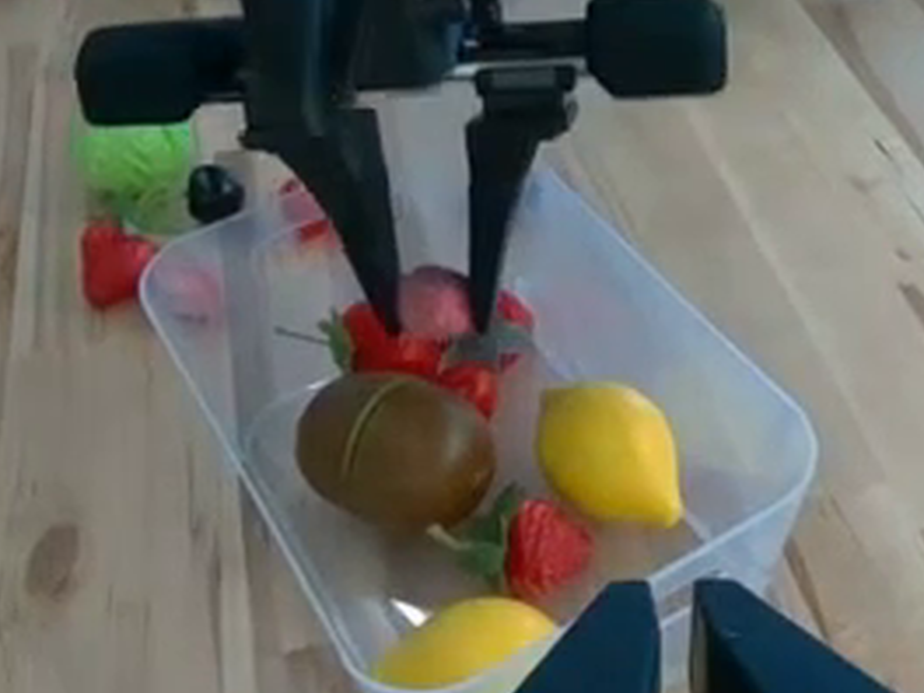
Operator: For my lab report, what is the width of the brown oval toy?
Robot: about 2.5 inches
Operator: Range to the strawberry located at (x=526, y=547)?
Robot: about 13.4 inches
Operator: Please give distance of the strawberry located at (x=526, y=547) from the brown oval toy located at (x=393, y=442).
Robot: about 2.1 inches
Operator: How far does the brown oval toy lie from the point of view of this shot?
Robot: about 14.0 inches
